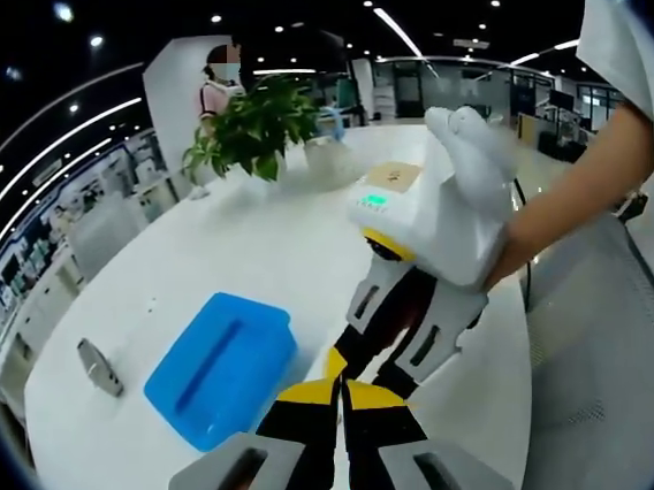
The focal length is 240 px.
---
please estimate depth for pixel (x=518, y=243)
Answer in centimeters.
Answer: roughly 12.2 cm
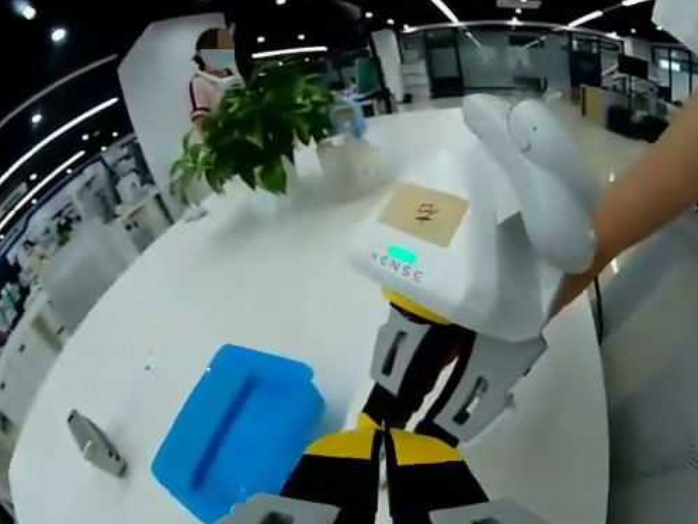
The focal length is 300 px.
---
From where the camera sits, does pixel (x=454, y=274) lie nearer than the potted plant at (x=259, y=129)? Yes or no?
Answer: yes
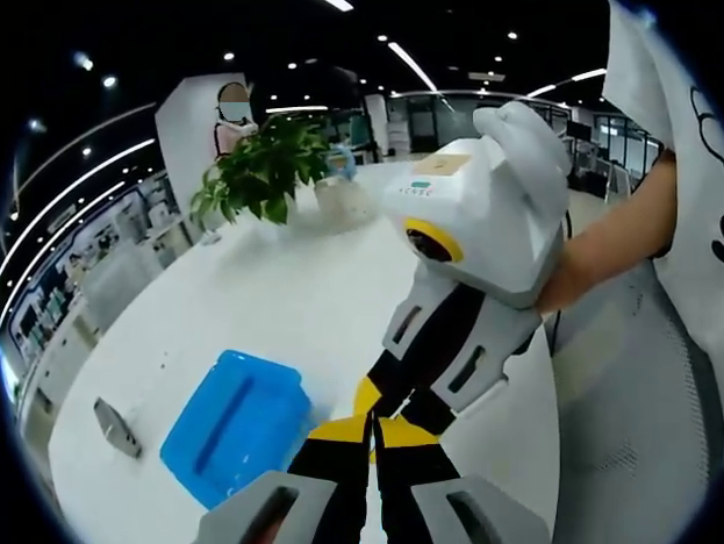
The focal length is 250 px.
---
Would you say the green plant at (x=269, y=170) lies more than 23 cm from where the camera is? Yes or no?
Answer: yes
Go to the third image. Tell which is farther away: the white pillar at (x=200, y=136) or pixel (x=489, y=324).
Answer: the white pillar at (x=200, y=136)
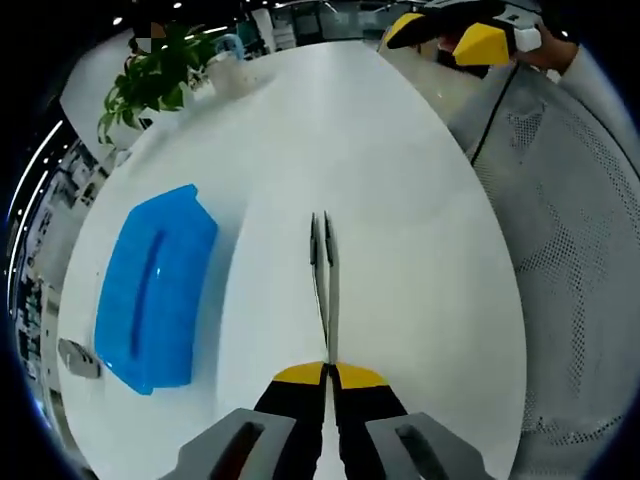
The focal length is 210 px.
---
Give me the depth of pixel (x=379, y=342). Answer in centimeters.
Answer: roughly 13.0 cm
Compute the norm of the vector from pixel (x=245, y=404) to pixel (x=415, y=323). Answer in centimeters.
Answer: roughly 13.7 cm
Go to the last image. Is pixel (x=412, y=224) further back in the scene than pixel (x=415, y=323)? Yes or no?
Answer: yes
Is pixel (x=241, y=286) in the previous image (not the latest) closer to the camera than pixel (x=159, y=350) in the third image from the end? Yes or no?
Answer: no
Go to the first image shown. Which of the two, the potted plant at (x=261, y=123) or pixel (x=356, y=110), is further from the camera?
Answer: pixel (x=356, y=110)
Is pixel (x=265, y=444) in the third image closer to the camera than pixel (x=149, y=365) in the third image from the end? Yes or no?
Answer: yes
